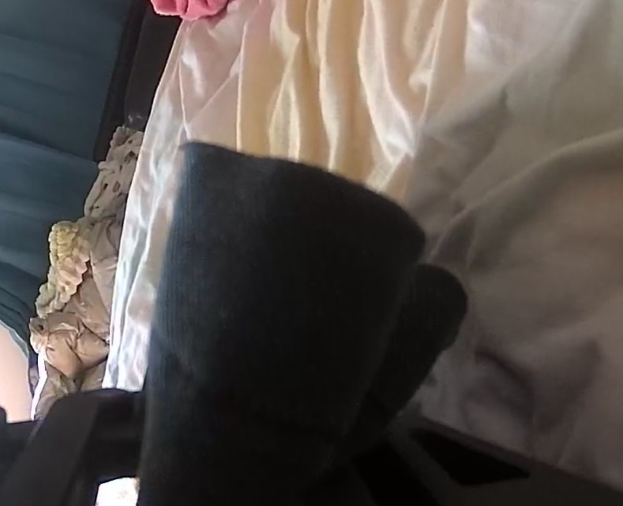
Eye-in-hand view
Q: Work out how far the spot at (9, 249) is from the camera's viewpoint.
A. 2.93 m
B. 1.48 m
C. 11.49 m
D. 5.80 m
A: B. 1.48 m
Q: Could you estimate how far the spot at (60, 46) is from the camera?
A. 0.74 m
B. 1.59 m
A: B. 1.59 m
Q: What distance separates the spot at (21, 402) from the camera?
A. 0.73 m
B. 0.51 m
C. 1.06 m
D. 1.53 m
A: D. 1.53 m
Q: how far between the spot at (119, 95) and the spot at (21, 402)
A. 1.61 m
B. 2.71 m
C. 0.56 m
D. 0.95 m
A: D. 0.95 m
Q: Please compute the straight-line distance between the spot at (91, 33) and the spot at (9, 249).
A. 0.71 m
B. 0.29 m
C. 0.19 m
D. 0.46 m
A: A. 0.71 m
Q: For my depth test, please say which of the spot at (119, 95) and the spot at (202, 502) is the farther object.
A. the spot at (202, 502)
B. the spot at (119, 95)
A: B. the spot at (119, 95)
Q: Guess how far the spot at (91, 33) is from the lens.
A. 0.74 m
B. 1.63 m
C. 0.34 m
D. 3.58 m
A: B. 1.63 m
